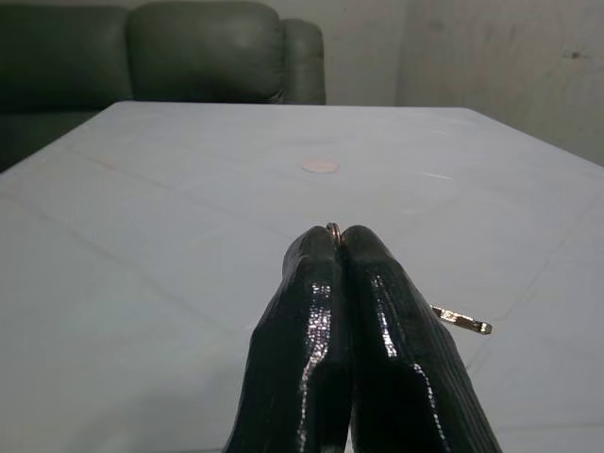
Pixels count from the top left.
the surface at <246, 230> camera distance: 0.356 m
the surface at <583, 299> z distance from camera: 0.277 m
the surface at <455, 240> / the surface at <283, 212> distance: 0.166 m
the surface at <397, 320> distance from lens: 0.064 m
